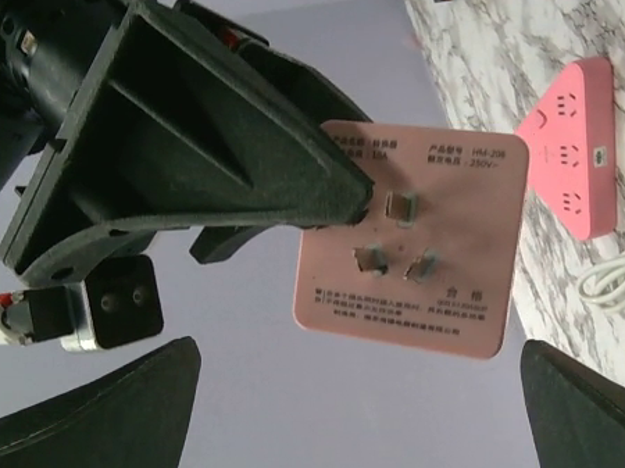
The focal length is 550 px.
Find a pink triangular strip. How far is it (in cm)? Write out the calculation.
Location: (571, 154)
Opposite edges: (563, 69), (567, 229)
Size in the image = √((567 - 563)² + (229 - 69)²) = 160 px
Real size ≈ 13.8 cm
Distance from the camera = focal length · real size / size in the image = 550 · 13.8 / 160 = 47.4 cm
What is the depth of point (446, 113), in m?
0.86
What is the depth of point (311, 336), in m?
0.74
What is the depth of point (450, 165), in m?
0.14
